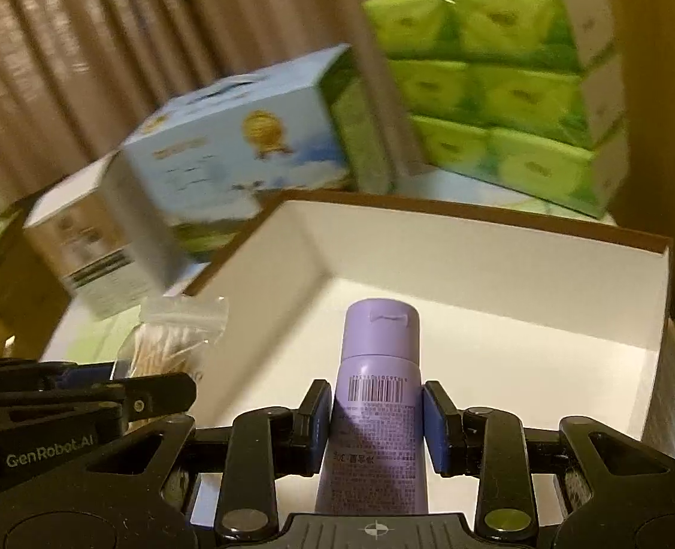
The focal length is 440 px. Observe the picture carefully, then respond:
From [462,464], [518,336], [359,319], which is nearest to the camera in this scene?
[462,464]

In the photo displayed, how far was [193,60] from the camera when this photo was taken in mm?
1222

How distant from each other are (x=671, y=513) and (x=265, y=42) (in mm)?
1411

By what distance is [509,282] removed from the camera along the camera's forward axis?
0.33 metres

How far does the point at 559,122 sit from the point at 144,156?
462mm

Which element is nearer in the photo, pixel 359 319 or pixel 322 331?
pixel 359 319

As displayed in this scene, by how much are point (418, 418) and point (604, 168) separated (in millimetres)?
384

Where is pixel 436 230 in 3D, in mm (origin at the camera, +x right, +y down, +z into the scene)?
(77, -34, 342)

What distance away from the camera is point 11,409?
107 mm

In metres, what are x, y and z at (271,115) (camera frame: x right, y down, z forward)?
(-0.066, -0.156, 0.419)

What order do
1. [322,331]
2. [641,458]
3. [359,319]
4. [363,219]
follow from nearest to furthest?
[641,458] < [359,319] < [363,219] < [322,331]

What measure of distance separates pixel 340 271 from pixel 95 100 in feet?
4.34

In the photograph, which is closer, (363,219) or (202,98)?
(363,219)

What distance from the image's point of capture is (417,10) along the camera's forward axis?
1.321ft

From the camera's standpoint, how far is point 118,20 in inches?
44.72

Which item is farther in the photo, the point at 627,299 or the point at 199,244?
the point at 199,244

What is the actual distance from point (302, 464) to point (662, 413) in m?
0.29

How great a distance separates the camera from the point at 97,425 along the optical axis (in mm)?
120

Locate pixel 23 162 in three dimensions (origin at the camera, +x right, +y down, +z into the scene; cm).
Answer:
(-133.8, -47.3, 151.7)

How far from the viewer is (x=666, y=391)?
261 millimetres

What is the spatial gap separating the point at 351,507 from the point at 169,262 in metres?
0.58

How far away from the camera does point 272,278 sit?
43.1cm

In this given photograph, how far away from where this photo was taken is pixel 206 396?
0.39 metres
